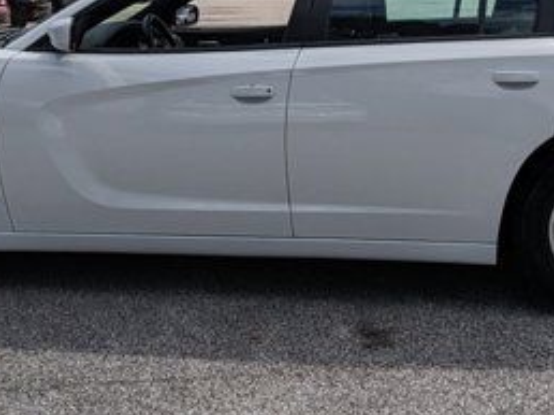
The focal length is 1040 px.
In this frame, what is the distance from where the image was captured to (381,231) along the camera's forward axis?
4.20 metres

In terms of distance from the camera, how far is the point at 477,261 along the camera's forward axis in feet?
13.8

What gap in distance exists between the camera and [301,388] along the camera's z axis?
11.9ft

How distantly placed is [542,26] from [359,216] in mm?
1053

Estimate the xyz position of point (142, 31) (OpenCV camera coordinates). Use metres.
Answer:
(-0.59, -0.77, 4.51)

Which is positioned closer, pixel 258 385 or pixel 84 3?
pixel 258 385

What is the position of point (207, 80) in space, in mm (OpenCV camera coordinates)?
(-283, -515, 4181)

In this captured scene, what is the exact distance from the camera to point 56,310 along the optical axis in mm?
4377

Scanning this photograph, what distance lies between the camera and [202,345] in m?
4.00

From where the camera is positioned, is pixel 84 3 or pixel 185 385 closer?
pixel 185 385

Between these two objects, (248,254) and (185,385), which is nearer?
(185,385)

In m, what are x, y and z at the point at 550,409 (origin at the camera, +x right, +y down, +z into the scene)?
(0.89, 0.65, 3.44)

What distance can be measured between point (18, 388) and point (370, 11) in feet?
6.54

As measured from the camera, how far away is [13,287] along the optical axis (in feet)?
15.3

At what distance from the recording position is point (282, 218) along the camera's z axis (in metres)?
4.23

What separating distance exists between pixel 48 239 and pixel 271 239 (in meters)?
0.96

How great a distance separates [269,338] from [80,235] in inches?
37.5

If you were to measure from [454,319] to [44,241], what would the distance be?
174cm

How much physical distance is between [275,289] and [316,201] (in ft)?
1.93

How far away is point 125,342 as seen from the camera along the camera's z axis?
159 inches

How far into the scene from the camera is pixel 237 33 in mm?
5164
